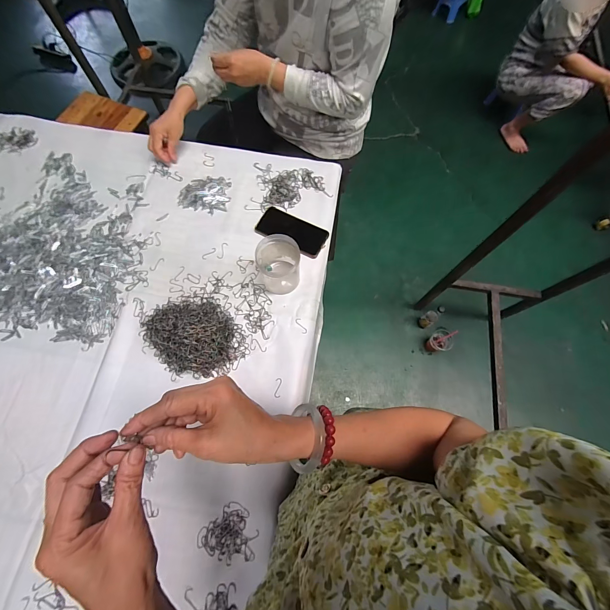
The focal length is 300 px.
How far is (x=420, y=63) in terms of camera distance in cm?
195.9

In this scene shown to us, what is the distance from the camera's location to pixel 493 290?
1163 millimetres

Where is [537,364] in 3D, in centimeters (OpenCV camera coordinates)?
(109.9, 28.3, 140.6)

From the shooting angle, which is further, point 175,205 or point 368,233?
point 368,233

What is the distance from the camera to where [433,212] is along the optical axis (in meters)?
1.690

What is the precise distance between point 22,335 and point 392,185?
1.742m

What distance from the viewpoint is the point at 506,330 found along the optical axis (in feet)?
4.981

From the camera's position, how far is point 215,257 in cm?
70.8

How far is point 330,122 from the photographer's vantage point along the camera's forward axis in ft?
2.662

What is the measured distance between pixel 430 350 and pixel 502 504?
4.422 ft

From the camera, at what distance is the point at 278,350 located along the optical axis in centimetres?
63.3

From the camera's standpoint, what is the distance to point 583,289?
4.758 ft

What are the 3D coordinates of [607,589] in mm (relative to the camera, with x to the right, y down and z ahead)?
(119, 112, 117)

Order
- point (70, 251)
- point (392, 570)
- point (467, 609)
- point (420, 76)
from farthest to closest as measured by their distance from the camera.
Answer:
point (420, 76) → point (70, 251) → point (392, 570) → point (467, 609)

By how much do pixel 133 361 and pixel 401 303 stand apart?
3.996ft

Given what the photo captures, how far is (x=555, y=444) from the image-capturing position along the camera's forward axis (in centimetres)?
16.1

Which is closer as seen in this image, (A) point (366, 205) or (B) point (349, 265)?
(B) point (349, 265)

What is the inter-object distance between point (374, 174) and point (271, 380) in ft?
5.064

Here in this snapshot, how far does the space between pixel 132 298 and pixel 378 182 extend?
5.004 feet

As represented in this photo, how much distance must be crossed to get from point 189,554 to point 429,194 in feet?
5.993

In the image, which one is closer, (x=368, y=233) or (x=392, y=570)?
(x=392, y=570)

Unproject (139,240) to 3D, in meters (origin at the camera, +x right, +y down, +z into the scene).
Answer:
(-0.403, -0.156, 0.722)

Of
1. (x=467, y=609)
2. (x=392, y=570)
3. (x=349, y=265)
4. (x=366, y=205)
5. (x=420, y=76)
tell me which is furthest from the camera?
(x=420, y=76)
